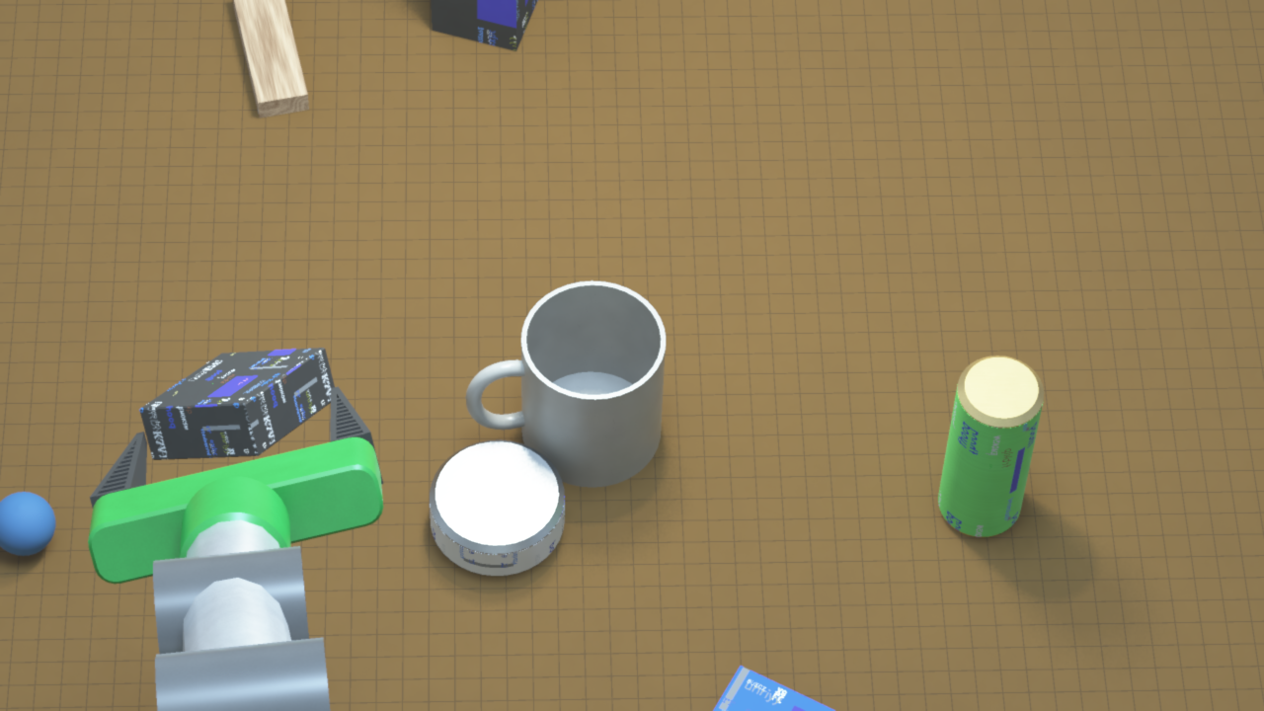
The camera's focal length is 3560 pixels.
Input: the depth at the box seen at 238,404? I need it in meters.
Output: 1.82 metres.
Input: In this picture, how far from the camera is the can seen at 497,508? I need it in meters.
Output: 2.23 metres.
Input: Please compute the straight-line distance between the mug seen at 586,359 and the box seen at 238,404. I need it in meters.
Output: 0.52 metres.
